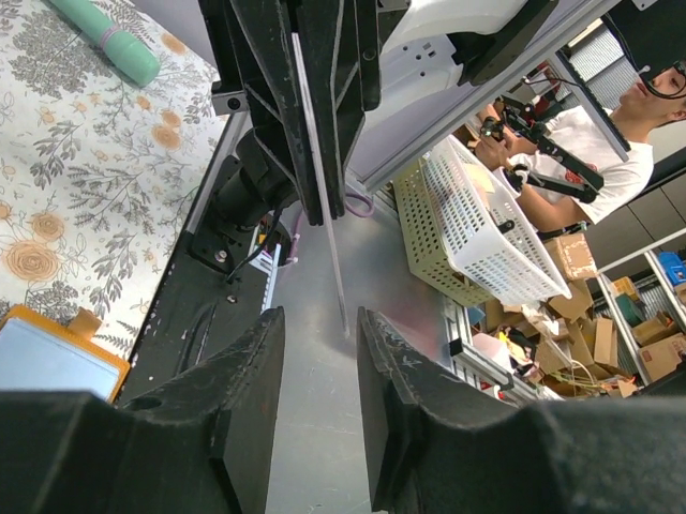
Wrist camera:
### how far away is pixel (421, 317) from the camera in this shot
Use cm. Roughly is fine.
That's 82 cm.

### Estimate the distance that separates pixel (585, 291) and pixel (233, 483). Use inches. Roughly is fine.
Estimated: 142 in.

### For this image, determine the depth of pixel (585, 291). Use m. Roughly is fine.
Approximately 3.24 m.

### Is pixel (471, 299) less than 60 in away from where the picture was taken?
Yes.

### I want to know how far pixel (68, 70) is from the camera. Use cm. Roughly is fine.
Around 53 cm.

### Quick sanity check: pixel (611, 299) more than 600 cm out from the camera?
No.

